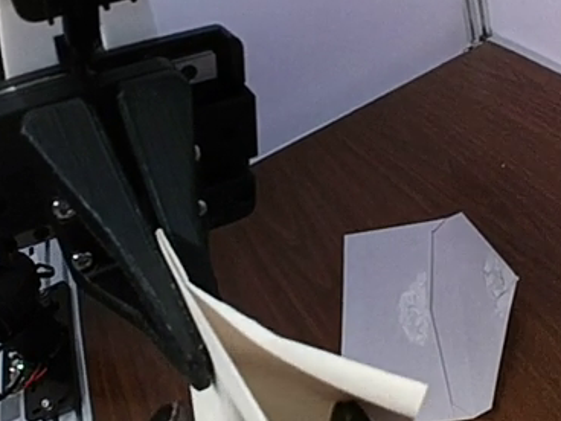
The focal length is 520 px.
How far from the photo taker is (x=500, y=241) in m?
0.48

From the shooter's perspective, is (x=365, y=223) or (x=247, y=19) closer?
(x=365, y=223)

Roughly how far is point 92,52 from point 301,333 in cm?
38.6

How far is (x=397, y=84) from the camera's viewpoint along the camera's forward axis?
75.0 centimetres

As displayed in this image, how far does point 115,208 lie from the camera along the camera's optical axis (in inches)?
4.64

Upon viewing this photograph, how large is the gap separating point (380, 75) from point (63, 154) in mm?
713

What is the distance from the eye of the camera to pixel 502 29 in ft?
2.43

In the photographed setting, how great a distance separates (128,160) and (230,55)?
0.195 feet

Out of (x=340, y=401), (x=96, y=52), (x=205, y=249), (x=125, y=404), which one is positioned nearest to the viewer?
(x=340, y=401)

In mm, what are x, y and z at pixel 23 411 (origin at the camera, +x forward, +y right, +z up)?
(493, -276, -228)

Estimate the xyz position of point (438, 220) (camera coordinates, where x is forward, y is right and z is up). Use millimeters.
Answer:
(524, 164, -12)

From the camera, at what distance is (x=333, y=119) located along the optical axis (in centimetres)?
73.7

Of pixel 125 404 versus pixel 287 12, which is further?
pixel 287 12

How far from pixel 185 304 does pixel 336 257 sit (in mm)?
435

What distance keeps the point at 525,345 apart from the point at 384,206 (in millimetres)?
228

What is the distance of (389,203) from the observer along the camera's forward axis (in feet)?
1.86

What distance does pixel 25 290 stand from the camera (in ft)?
1.58

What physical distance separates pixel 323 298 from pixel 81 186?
0.41 m

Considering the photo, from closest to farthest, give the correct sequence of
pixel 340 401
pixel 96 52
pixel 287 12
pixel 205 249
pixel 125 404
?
1. pixel 340 401
2. pixel 205 249
3. pixel 96 52
4. pixel 125 404
5. pixel 287 12

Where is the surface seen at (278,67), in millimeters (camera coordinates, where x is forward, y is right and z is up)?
(701, -2, 198)

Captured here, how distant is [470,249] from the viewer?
0.47 m

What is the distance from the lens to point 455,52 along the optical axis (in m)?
0.78

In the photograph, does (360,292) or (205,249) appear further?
(360,292)
